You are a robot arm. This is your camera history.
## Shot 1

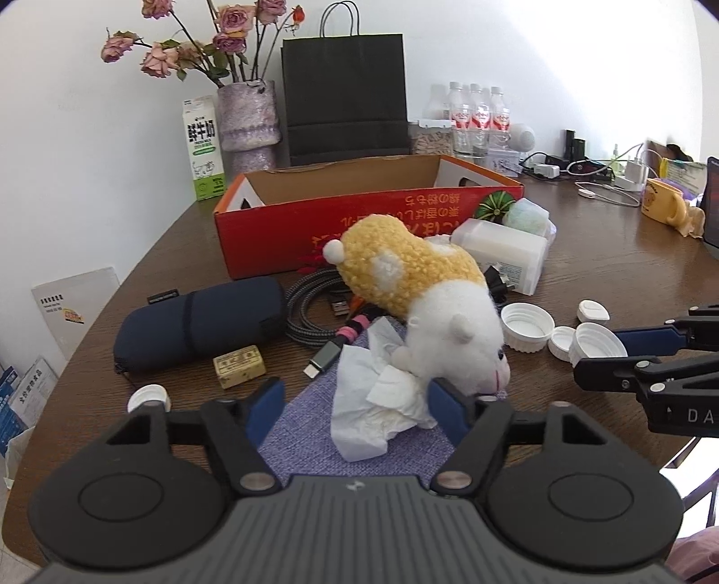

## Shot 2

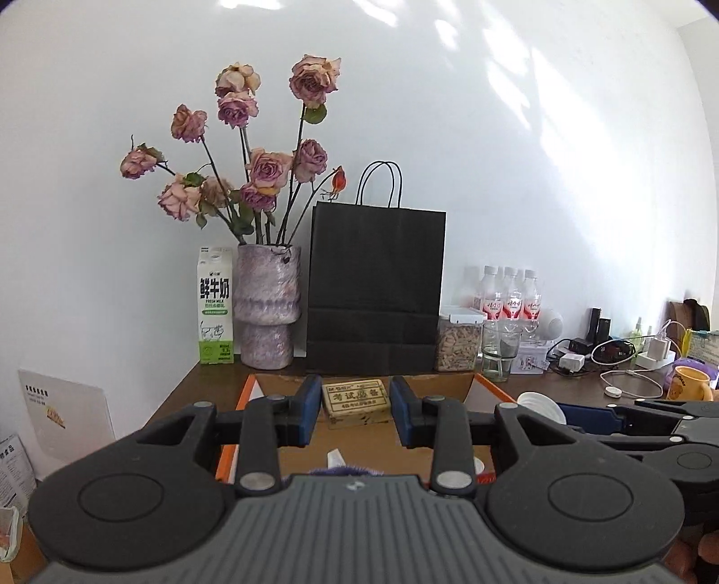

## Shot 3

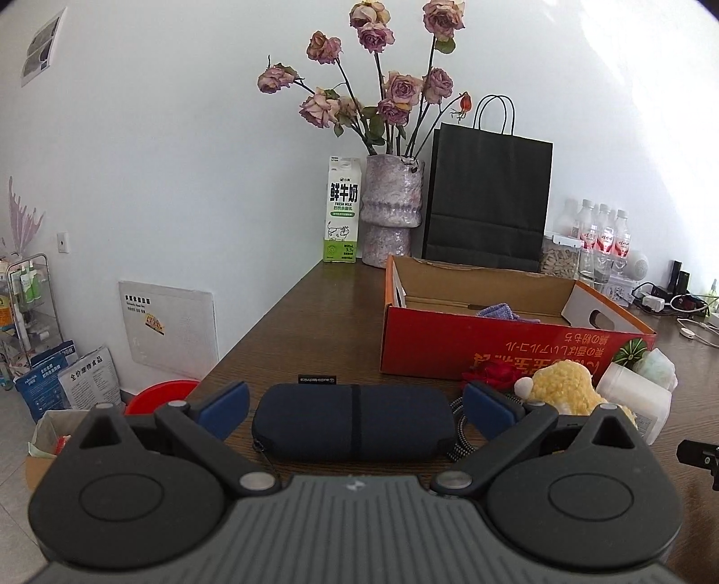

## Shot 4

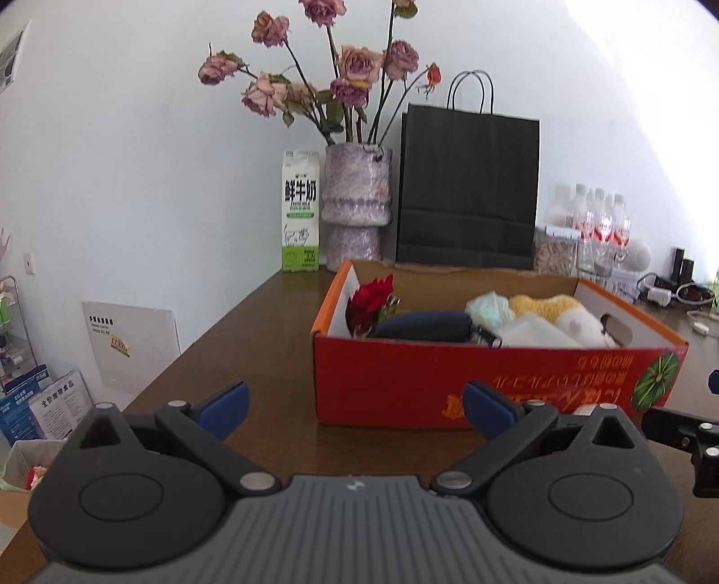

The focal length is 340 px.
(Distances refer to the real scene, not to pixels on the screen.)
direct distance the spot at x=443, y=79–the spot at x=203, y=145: 56.6 centimetres.
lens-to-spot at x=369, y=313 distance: 30.2 centimetres.
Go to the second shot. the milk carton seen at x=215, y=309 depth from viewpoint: 62.3 centimetres.
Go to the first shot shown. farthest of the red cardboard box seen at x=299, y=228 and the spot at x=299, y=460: The red cardboard box seen at x=299, y=228.
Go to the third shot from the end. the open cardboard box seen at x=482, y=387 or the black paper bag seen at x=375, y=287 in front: The open cardboard box.
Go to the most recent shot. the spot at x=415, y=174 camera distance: 56.3 centimetres.
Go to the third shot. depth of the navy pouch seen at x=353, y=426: 20.8 centimetres.
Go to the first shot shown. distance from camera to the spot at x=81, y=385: 20.0 centimetres.
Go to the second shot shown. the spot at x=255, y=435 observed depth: 7.7 centimetres.
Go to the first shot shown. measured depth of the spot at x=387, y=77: 58.8 centimetres.
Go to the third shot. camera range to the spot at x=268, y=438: 20.0 centimetres.
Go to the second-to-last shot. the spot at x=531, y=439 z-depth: 7.2 centimetres.
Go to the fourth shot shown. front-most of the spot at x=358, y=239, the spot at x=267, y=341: The spot at x=267, y=341.
